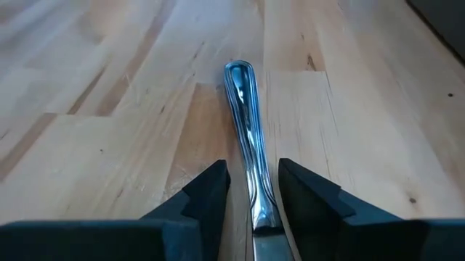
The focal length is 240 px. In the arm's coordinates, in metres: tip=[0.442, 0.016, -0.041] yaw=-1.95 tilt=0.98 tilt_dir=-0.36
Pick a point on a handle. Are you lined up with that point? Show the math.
Handle: at (247, 138)
Where the gripper would land if lowered straight down: (254, 170)
Error right in the image ~ -0.004 m
Error up in the image ~ 0.007 m
Image right, in the arm's axes = (cos(yaw), sin(yaw)) = (cos(-1.95), sin(-1.95)) = (-0.370, -0.929)
Image up, in the arm's axes = (-sin(yaw), cos(yaw)) = (0.929, -0.370)
Move = error right * image right + error up * image up = -0.004 * (-0.370, -0.929) + 0.007 * (0.929, -0.370) = (0.008, 0.001) m
Goal = tip + move = (0.442, 0.016) + (0.008, 0.001) = (0.450, 0.017) m
Distance to move = sqrt(0.008**2 + 0.001**2) = 0.008 m
Lined up (within 0.02 m)? 0.008 < 0.02, so yes
